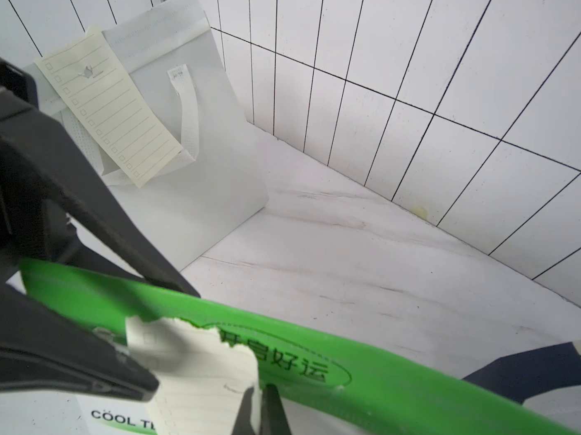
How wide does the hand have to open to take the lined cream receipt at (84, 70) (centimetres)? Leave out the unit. 6.7
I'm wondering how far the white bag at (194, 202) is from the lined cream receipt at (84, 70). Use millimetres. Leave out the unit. 167
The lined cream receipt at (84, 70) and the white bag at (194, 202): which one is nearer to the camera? lined cream receipt
